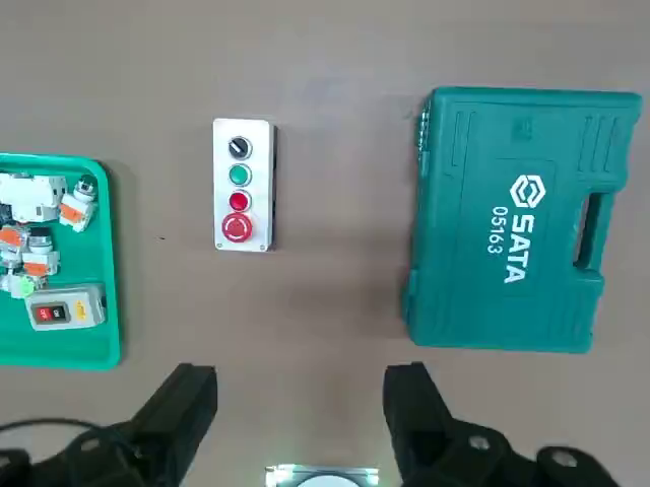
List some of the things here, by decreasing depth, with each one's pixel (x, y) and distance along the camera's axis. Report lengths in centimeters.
- green plastic tray: [86, 257], 60.6 cm
- white electrical switch component: [82, 305], 57.4 cm
- white electrical switch component: [77, 208], 56.0 cm
- white electrical switch component: [31, 199], 55.0 cm
- green plastic tool case: [517, 189], 49.0 cm
- white electrical switch component: [244, 150], 48.5 cm

